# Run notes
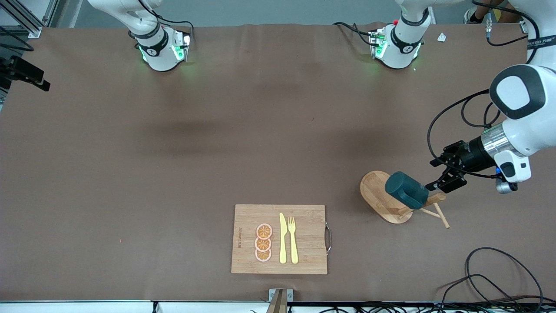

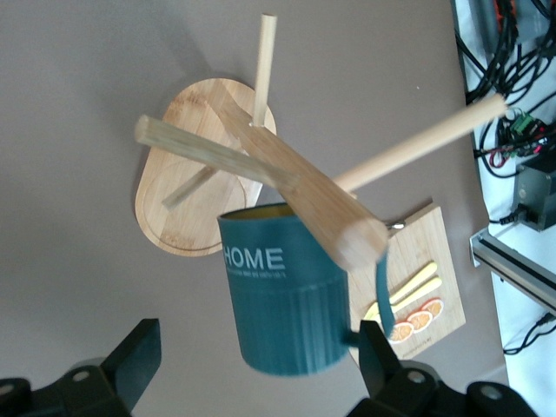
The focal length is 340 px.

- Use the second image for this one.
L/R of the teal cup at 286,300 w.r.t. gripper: right
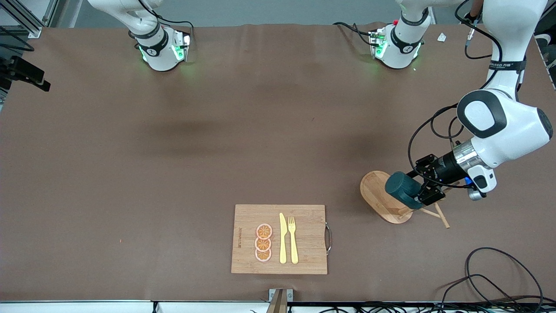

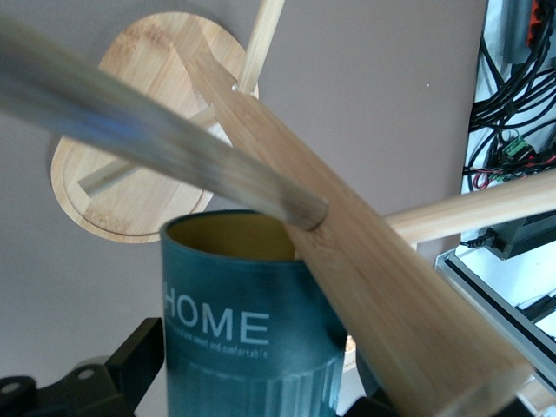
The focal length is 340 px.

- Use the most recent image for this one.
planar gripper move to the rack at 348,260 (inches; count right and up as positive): 1, 2
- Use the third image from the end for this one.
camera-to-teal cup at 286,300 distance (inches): 7
